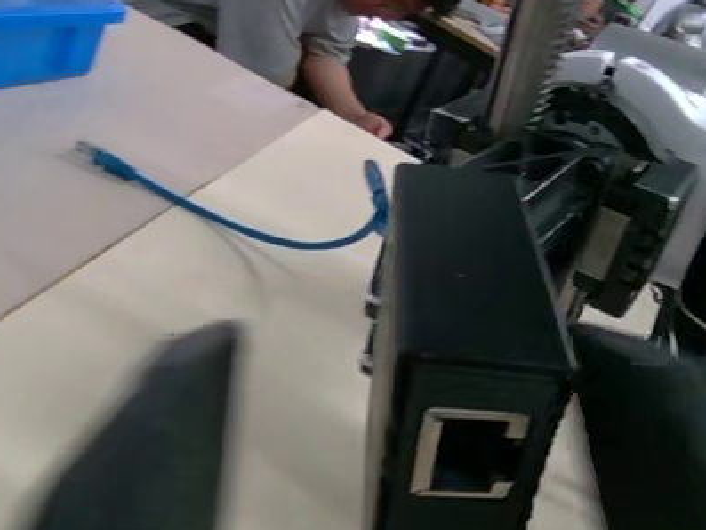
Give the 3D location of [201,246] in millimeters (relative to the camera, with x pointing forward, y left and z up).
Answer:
(416, 89, 11)

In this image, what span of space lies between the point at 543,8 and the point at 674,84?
5.6 cm

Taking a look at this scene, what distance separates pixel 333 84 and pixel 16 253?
3.443ft

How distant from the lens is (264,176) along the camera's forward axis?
0.533m

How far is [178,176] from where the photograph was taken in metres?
0.476

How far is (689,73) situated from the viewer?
201mm

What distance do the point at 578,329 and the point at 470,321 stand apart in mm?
28

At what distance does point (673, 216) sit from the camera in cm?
16.4

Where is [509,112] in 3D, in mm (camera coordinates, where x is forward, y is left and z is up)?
(175, -38, 37)

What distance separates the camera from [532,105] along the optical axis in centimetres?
17.6

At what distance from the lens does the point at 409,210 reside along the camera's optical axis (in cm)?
10.6

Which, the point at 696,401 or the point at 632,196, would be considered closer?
the point at 696,401

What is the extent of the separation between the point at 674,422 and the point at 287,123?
0.608 metres

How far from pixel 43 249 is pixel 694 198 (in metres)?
0.298

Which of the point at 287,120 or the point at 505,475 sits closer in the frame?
the point at 505,475

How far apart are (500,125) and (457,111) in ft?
0.054

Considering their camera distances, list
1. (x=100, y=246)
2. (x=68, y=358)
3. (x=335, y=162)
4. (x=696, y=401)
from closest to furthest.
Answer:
(x=696, y=401), (x=68, y=358), (x=100, y=246), (x=335, y=162)

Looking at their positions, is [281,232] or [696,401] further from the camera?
[281,232]

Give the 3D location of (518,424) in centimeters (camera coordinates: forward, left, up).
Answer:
(8.1, -1.9, -1.8)

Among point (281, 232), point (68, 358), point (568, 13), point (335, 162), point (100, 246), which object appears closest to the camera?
point (568, 13)

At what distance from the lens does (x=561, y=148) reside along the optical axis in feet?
0.579

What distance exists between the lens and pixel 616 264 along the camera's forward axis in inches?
6.66

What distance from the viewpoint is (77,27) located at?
0.502 meters
